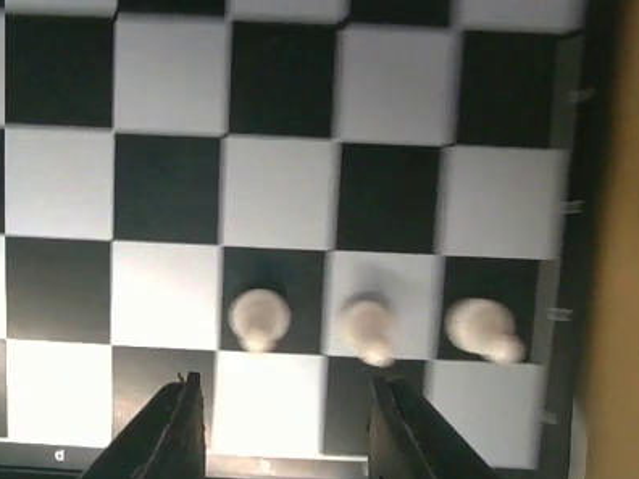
Which direction, left or right, aligns the end effector with the chessboard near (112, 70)? Confirmed: left.
sideways move needed to align with the white pawn near (478, 324)? Something like 54mm to the right.
if the hand moves 70mm straight ahead, does it still fall short of the chessboard Yes
